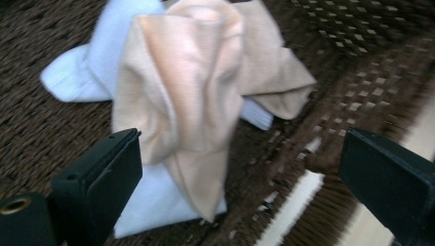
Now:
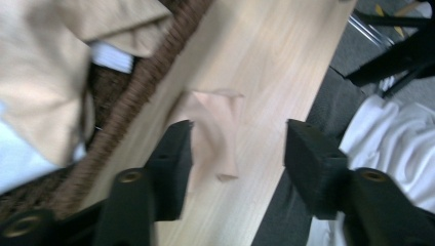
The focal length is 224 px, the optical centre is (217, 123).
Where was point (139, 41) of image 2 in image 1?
[281, 104]
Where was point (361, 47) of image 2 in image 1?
hidden
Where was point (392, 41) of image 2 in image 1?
out of view
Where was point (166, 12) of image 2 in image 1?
[313, 82]
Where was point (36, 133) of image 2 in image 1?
[192, 181]
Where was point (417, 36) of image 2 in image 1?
out of view
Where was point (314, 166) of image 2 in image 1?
on the gripper
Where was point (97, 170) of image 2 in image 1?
on the gripper
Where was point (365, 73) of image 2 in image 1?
out of view
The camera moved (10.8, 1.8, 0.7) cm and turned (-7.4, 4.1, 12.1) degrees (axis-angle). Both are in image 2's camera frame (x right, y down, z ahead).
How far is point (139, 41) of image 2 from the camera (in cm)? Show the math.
Match in image 1: (281, 104)
Lens distortion: small
With the camera's turn undone = (281, 104) rotated by (7.4, -4.1, -12.1) degrees = (257, 64)
Disparity in x = 257 − 139 = 118 px
Pixels from centre = 257 − 217 = 40 px
Depth = (focal length × move right − pixels from centre × move ahead) / disparity = (224 × 10.8 − 40 × 0.7) / 118 = (2419.2 − 28) / 118 = 2391.2 / 118 = 20.3 cm
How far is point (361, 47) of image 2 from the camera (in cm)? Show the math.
Match in image 1: hidden, so can't triangulate
Depth ≈ 114.7 cm
